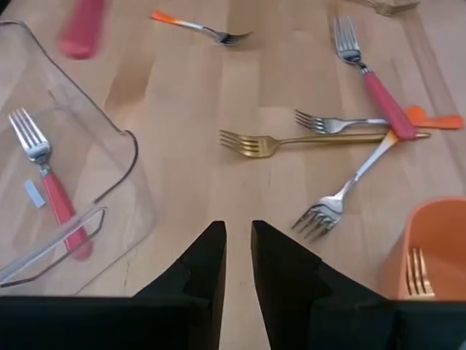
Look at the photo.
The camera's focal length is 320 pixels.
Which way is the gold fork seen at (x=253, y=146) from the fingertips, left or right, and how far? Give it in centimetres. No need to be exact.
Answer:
right: 4 cm
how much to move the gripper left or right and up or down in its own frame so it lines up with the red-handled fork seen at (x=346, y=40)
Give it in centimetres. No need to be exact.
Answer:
right: 17 cm, up: 8 cm
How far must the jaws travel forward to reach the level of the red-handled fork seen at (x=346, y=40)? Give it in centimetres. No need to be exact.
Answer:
roughly 34 cm
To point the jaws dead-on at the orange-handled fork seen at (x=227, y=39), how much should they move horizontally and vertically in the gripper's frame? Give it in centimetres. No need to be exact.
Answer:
right: 2 cm, up: 9 cm
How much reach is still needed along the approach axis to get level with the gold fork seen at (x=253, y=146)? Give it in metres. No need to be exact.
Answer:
roughly 0.23 m
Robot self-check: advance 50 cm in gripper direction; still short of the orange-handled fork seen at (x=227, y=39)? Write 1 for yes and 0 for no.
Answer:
0
